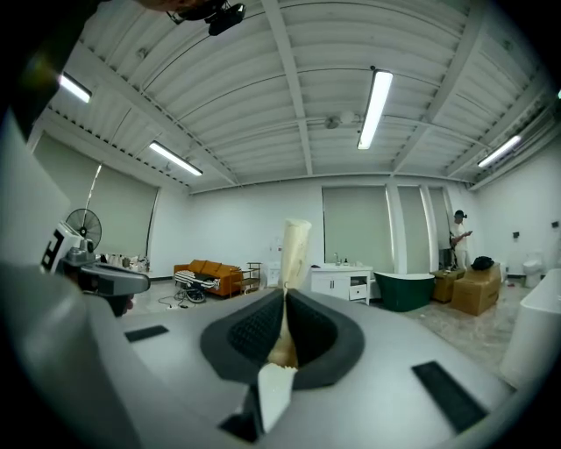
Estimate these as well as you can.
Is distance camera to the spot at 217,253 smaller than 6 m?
yes

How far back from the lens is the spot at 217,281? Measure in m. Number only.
2.4

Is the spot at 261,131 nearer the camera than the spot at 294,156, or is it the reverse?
spot at 261,131

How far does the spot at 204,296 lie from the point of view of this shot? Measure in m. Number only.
2.2

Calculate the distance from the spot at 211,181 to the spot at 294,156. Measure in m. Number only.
2.7

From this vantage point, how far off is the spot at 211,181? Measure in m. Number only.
3.7

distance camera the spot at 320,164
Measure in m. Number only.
2.8

